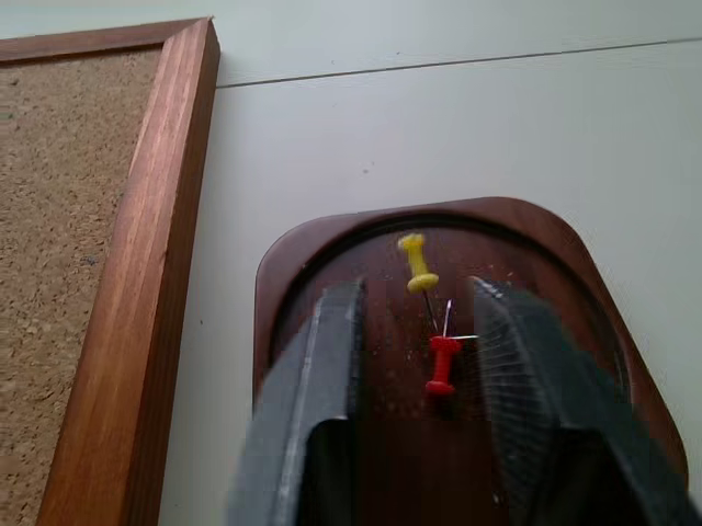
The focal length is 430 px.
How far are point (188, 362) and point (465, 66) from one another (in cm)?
16.4

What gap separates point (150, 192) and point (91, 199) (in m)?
0.021

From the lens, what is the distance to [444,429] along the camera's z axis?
0.289 ft

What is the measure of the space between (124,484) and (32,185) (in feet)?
0.359

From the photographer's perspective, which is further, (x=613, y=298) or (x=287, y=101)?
(x=287, y=101)

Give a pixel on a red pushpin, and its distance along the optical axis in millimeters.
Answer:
(441, 363), 94 millimeters

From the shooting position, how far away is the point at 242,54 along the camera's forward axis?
7.72 inches

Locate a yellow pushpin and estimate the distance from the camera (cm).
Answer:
(416,264), 10.8 cm

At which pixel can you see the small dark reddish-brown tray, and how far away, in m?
(554, 235), 0.122 m

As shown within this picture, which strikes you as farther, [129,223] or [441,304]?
[129,223]

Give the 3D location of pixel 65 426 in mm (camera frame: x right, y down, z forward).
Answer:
(-64, 38, 97)

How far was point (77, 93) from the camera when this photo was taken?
0.568 feet

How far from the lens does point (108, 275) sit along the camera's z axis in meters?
0.119

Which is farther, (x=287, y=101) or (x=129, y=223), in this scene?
(x=287, y=101)

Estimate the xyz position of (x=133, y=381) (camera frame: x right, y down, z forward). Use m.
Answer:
(-0.051, 0.029, 0.102)

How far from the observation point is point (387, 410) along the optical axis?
0.294ft

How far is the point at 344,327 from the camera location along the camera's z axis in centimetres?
7.4

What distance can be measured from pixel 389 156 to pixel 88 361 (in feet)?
0.376

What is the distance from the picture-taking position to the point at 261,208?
0.143 m

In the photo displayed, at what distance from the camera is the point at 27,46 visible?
191mm
